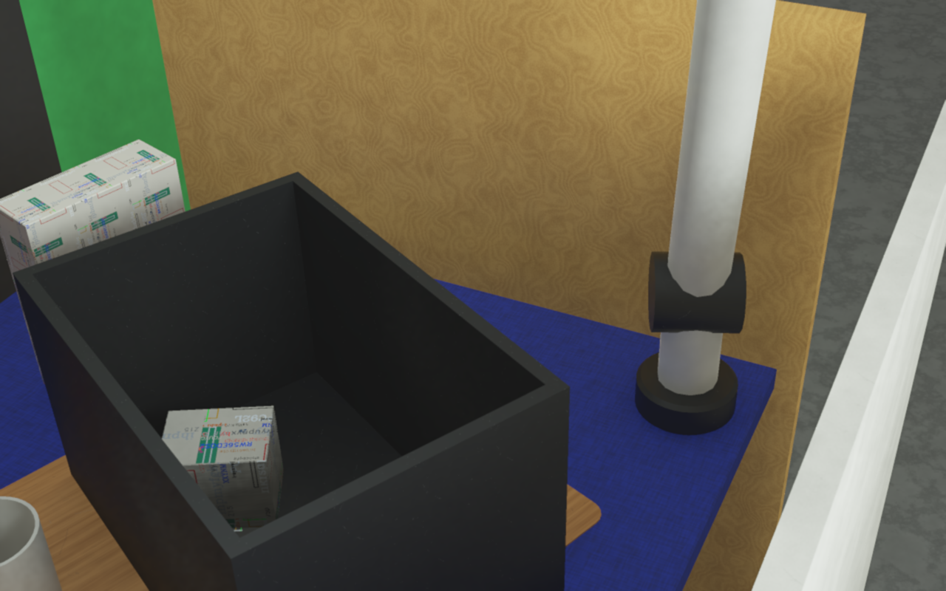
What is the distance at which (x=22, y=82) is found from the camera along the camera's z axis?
146.2cm

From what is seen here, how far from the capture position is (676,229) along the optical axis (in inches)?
40.47

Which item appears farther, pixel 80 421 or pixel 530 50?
pixel 530 50

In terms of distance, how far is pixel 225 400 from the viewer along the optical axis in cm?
116.5

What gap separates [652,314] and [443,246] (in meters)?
0.426

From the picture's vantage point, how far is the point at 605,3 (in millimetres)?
1198

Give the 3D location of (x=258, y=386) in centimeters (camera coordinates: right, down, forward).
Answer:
(-20.5, 8.7, 118.1)

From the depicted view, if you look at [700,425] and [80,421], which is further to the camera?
[700,425]

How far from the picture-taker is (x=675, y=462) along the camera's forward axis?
3.638 feet

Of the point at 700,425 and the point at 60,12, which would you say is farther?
the point at 60,12

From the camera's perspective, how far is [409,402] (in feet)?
3.477

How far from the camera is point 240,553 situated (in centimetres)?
73.4

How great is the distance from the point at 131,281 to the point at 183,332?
3.10 inches

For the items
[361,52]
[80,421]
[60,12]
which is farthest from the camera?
[60,12]

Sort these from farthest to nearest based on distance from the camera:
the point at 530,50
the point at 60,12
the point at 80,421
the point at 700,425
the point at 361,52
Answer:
the point at 60,12 > the point at 361,52 > the point at 530,50 > the point at 700,425 > the point at 80,421

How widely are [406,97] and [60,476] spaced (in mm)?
547

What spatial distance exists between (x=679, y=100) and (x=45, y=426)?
0.687 meters

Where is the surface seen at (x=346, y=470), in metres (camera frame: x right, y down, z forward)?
(-0.112, 0.157, 1.103)

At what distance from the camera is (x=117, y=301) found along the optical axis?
1.042 m

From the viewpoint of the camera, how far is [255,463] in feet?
3.300

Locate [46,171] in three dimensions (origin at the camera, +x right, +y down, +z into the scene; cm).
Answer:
(-52.9, -15.5, 153.5)

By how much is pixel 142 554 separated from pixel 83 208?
324 millimetres

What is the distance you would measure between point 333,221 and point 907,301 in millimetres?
491
